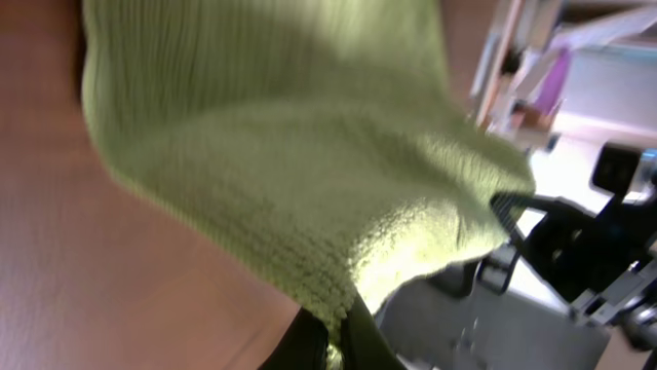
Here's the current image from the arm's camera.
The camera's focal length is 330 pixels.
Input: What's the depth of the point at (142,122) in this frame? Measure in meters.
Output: 0.145 m
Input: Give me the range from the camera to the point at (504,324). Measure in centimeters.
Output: 338.4 cm
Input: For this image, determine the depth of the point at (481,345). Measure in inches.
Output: 139.4 in
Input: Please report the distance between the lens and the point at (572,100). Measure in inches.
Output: 99.3 in
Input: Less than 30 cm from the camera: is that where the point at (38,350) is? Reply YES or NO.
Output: YES
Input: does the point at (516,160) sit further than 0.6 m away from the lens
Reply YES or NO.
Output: NO
